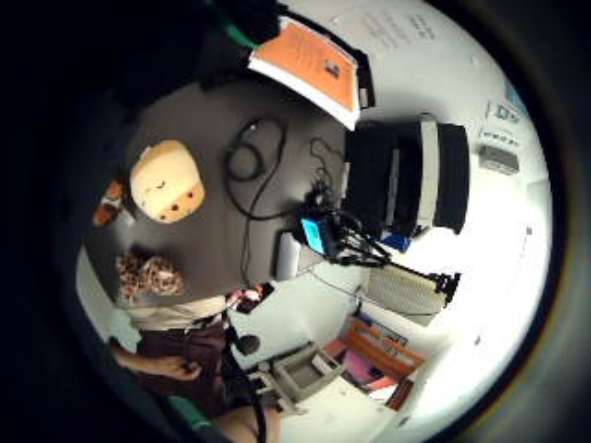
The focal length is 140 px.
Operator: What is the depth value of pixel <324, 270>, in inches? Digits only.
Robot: 71.5
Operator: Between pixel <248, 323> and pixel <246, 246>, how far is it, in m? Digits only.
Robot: 1.554
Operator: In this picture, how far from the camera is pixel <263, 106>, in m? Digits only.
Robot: 0.281
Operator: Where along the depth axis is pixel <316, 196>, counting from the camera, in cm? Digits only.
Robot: 42.9
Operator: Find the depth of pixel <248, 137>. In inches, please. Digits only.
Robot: 11.1
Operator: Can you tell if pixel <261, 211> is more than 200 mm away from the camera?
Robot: yes
